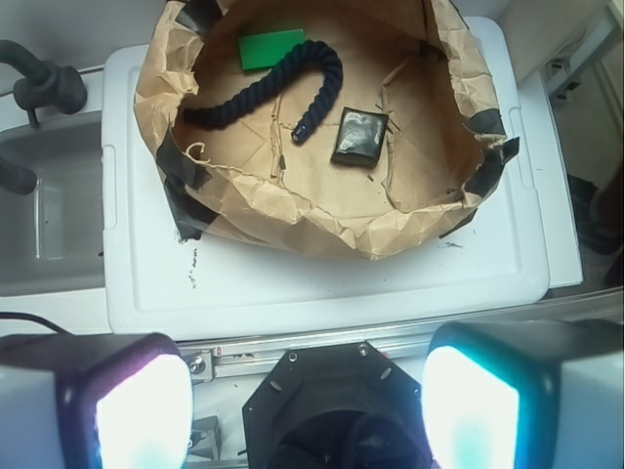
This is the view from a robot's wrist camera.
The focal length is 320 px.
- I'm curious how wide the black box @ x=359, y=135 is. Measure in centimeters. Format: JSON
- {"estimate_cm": 4.0}
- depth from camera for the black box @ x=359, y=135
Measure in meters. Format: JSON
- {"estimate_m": 0.286}
